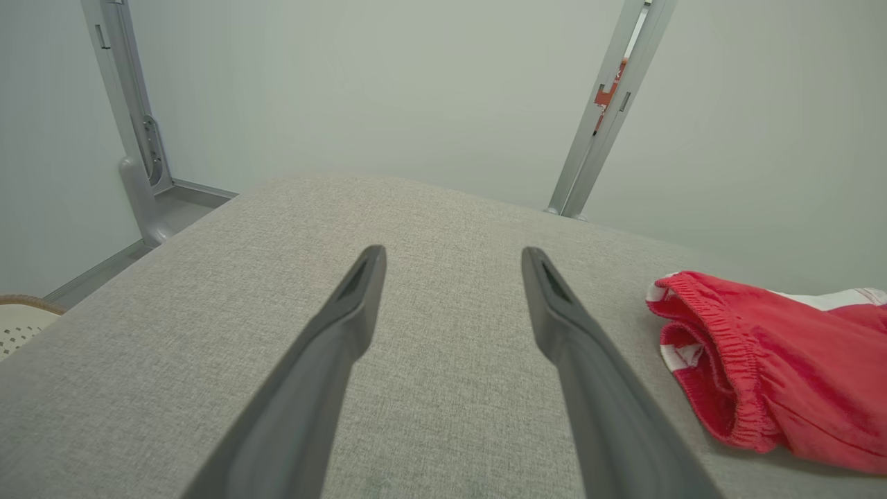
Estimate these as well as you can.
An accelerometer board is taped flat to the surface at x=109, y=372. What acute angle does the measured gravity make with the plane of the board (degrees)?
90
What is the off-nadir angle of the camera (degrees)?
53
